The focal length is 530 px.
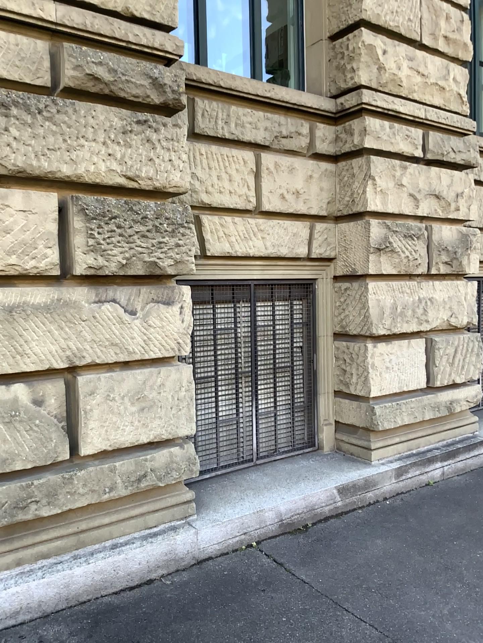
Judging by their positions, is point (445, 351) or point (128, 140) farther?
point (445, 351)

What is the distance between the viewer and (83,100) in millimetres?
2957

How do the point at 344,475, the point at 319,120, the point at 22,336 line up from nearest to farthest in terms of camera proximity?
1. the point at 22,336
2. the point at 344,475
3. the point at 319,120

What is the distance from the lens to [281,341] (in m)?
4.59

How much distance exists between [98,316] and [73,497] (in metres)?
1.00

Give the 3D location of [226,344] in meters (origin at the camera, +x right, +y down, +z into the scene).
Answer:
(-0.11, 0.24, 4.29)

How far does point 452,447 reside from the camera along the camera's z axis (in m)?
4.84

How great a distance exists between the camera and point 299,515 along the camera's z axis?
3.73m

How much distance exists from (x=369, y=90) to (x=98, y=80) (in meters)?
2.40

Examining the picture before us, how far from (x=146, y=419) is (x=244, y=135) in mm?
2236

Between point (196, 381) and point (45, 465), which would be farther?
point (196, 381)

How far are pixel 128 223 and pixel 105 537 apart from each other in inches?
71.8

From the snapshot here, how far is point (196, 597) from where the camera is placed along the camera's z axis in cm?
290

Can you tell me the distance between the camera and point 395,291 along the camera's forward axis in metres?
4.56

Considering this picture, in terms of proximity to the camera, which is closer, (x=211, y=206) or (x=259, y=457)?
(x=211, y=206)

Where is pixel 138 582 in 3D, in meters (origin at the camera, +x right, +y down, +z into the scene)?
(-0.58, 1.53, 3.03)

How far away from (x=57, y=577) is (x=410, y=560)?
2059 mm

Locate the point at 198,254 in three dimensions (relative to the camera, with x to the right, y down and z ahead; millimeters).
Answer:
(-293, -428, 3750)

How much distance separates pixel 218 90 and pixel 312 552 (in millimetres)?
3243

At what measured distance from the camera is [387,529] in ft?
12.0

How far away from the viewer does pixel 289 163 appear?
4297 millimetres

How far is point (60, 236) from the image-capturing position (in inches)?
112

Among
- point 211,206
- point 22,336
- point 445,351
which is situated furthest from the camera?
point 445,351
